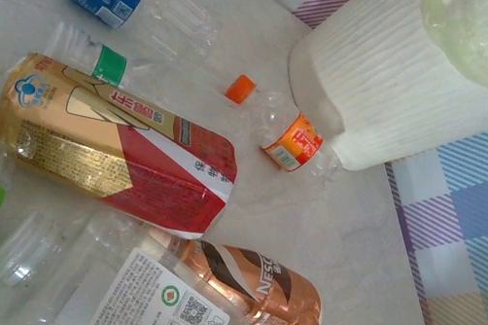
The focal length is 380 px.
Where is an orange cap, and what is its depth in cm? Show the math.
Position in the image: (242, 88)
Edge pixels: (230, 99), (250, 79)
Span in the image = √((250 − 230)² + (99 − 79)²) = 28 px
Physical span ≈ 2.9 cm
Depth = focal length × physical span ÷ span in the image = 380 × 2.9 ÷ 28 = 39.4 cm
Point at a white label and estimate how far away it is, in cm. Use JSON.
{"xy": [156, 323], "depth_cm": 22.6}
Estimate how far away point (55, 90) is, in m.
0.205
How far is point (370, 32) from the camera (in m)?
0.432
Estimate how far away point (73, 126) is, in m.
0.207
